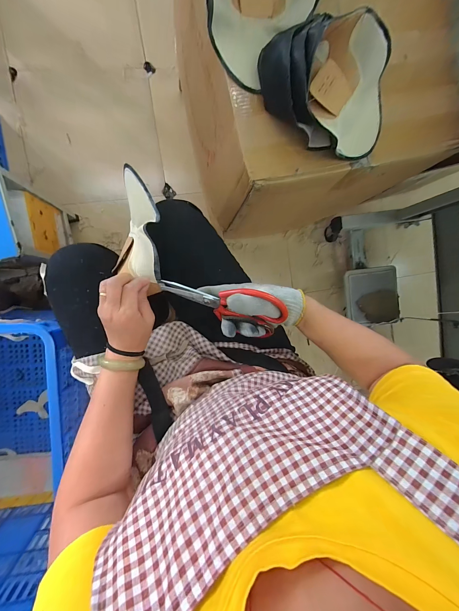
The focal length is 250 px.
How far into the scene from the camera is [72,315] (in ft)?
1.315

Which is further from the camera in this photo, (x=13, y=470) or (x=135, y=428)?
(x=13, y=470)

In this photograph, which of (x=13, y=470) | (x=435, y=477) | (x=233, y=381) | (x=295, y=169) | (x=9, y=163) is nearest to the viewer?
(x=435, y=477)

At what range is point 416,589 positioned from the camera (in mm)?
132

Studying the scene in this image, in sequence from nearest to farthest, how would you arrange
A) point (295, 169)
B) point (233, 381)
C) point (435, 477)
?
point (435, 477) → point (233, 381) → point (295, 169)

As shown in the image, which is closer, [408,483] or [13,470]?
[408,483]

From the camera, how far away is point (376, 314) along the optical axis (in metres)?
1.137

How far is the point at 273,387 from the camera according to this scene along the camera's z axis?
0.882 feet

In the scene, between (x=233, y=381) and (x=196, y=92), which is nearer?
(x=233, y=381)

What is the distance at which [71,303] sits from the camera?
1.302 ft

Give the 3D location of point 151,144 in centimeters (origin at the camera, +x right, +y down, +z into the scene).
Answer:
(-31.4, -64.7, 99.8)

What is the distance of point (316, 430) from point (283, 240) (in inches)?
39.18

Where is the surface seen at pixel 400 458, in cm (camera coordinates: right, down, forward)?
(12.4, 11.1, 18.0)

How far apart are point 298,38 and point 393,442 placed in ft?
1.806

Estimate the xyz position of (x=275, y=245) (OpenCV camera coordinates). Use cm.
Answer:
(20.6, -26.7, 110.9)

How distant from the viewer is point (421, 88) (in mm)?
507

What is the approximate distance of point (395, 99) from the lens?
521 millimetres

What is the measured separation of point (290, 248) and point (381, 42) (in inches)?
29.29

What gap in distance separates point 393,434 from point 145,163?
1164 millimetres

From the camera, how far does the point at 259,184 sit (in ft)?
1.543

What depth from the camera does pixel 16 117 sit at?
924 mm

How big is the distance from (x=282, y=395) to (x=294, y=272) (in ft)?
3.113

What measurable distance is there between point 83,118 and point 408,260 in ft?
4.842
